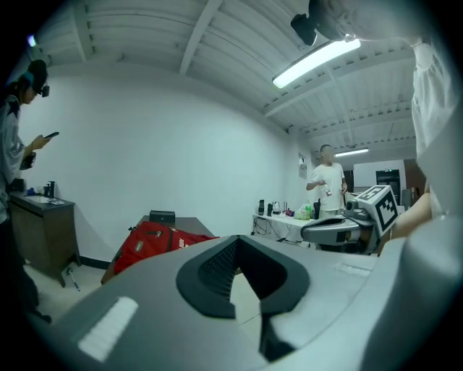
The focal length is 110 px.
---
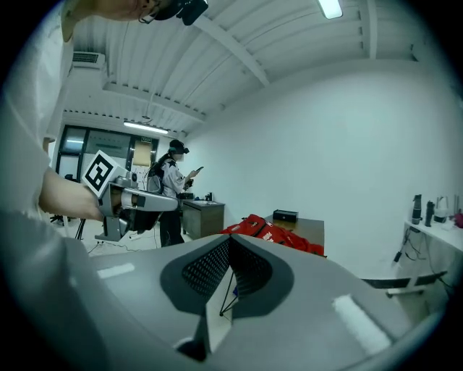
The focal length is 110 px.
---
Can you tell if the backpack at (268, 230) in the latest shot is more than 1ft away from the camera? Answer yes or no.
yes
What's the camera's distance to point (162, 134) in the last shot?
about 11.8ft
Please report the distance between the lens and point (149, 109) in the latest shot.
about 7.4ft
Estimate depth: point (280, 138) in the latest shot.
about 4.2ft
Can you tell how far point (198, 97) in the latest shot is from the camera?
about 6.6ft
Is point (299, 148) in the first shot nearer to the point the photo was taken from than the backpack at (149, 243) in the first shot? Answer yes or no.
no
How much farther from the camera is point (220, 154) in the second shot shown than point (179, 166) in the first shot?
3.1ft
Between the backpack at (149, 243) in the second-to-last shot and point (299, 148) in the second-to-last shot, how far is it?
about 10.0ft
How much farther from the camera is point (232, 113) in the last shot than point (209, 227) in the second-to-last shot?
1.9ft
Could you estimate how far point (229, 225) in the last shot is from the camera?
about 6.0ft
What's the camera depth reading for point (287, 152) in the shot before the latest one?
about 8.1ft
